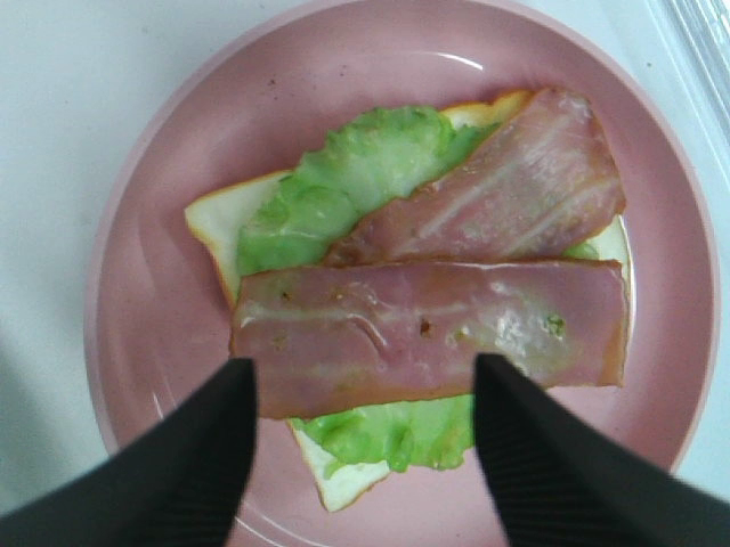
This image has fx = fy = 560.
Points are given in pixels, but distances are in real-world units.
The point at (617,268) lies at a distance from the point at (444,508) of about 0.108m.
In camera coordinates, the point at (347,148) has a depth of 0.169m.
For the point at (426,316) versus the point at (575,21), closer to the camera is the point at (426,316).
Looking at the point at (444,508) and the point at (305,416), the camera sits closer to the point at (305,416).
The range from the camera to the point at (593,91) is 0.191m.
The distance from the camera to the point at (617,268) is 0.183m.
A string stretched from the point at (347,148) to the point at (305,416) would measure 0.080m.
The segment joining the point at (593,91) and the point at (426,316) has a length of 0.096m.
